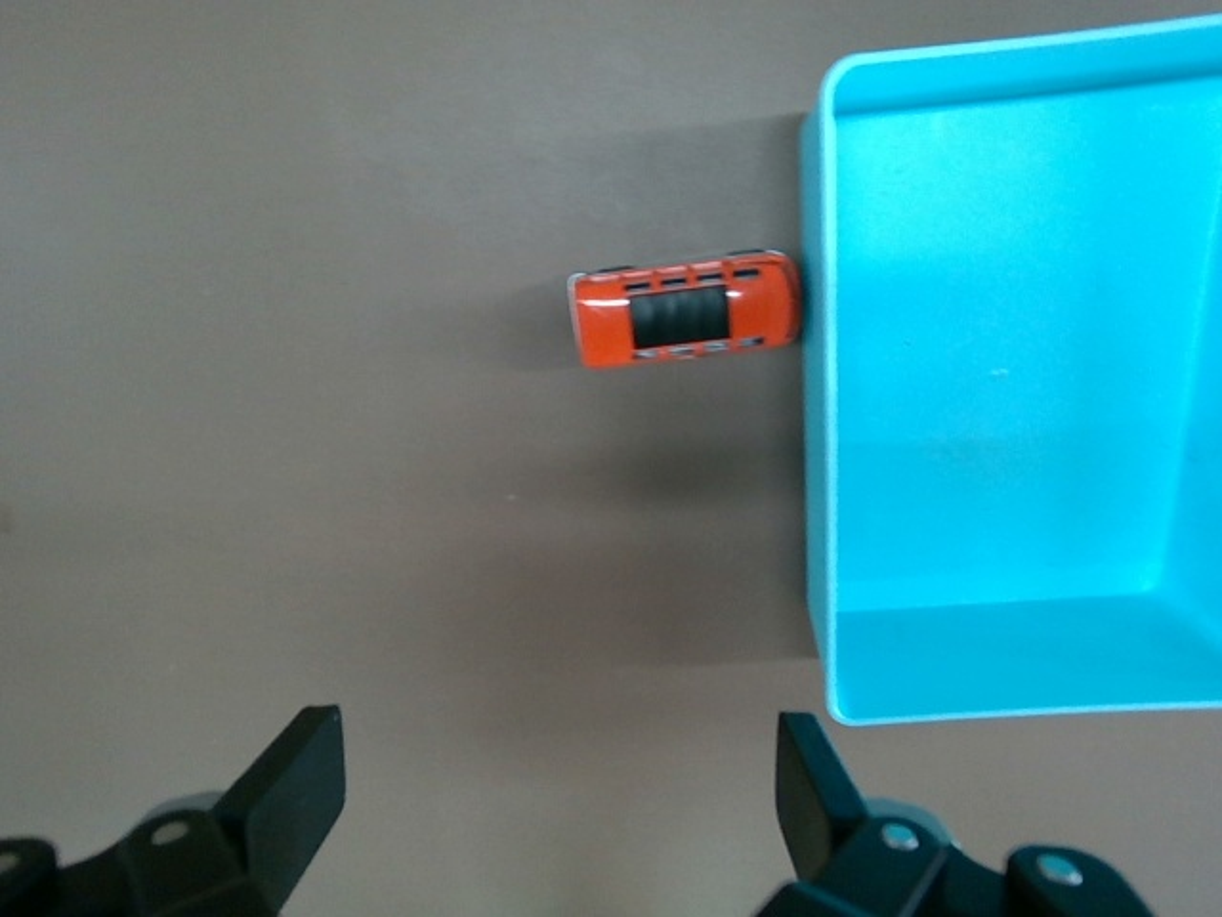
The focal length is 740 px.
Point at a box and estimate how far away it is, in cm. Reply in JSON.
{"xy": [993, 383], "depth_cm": 42.9}
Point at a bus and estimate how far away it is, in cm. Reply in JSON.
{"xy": [686, 316], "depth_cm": 36.4}
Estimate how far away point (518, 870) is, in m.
0.564
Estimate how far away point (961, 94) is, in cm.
36.3
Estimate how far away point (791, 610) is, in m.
0.481
